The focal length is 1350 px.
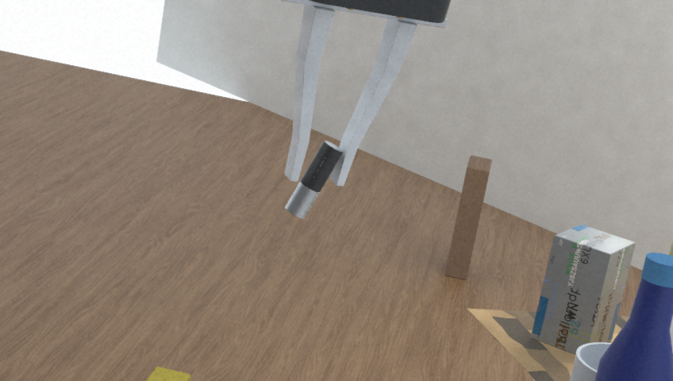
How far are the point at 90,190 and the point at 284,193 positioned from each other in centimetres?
69.8

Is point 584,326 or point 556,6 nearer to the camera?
point 584,326

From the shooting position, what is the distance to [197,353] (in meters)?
3.265

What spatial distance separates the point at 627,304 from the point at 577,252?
283.4 centimetres

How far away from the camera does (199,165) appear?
4.836 metres

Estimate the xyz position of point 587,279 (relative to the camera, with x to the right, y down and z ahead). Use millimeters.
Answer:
(266, 94, 1432)

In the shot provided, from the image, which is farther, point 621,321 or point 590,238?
point 621,321

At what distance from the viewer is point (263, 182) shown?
15.635 feet

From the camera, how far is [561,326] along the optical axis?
1.457m

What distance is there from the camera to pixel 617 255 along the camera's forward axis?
56.38 inches

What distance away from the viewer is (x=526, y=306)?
3998 millimetres

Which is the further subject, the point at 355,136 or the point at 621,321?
the point at 621,321

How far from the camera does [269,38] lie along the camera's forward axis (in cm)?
581.0

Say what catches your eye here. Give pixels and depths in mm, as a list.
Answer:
- box (582, 288): 1437 mm

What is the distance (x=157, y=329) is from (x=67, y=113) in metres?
2.039

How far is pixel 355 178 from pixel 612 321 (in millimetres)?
3560

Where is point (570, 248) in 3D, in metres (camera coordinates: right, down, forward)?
(0.248, 0.061, 1.438)

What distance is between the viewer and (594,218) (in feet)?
15.328
